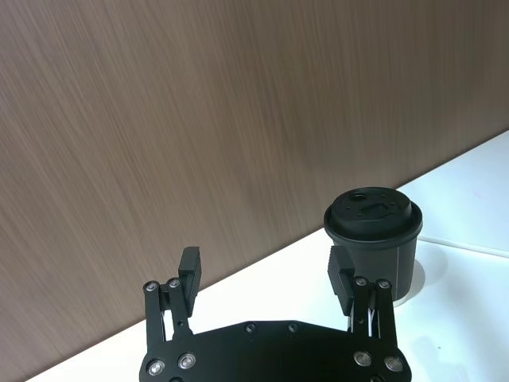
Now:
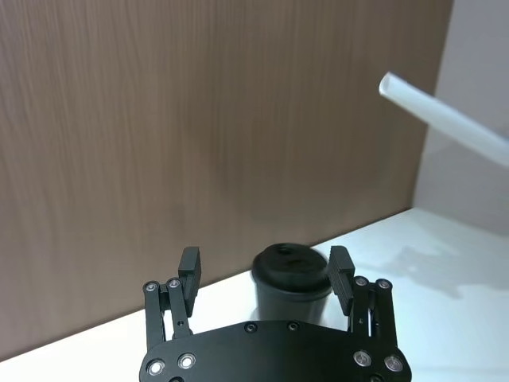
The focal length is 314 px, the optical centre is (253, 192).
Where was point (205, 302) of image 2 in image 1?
[290, 260]
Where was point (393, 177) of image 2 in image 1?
[499, 83]
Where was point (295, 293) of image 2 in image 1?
[374, 241]
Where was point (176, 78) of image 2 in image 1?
[207, 40]
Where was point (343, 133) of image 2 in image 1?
[417, 47]
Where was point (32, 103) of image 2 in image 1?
[85, 105]
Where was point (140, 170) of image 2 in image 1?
[196, 144]
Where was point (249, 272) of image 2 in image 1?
hidden
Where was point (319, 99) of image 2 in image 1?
[377, 14]
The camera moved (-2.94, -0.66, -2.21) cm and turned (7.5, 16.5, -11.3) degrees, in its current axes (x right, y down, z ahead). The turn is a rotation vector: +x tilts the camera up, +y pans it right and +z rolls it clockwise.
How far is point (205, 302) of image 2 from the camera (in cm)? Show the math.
In image 1: (290, 260)
Lens distortion: small
Corrected for the turn = (290, 260) rotated by (-7.5, -16.5, 11.3) degrees = (180, 303)
Shift in x = 180 - 205 = -25 px
Pixels from centre = 180 - 253 = -73 px
Depth = (focal length * move right - pixels from centre * move ahead) / shift = (314 * (-2.94) - (-73) * (-2.21)) / (-25) = (-923.16 - 161.33) / (-25) = -1084.49 / (-25) = 43.4 cm
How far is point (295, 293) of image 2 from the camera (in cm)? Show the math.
In image 1: (374, 241)
Lens distortion: small
Corrected for the turn = (374, 241) rotated by (-7.5, -16.5, 11.3) degrees = (265, 294)
Shift in x = 265 - 295 = -30 px
Pixels from centre = 265 - 253 = 12 px
Depth = (focal length * move right - pixels from centre * move ahead) / shift = (314 * (-2.94) - 12 * (-2.21)) / (-30) = (-923.16 - (-26.52)) / (-30) = -896.64 / (-30) = 29.9 cm
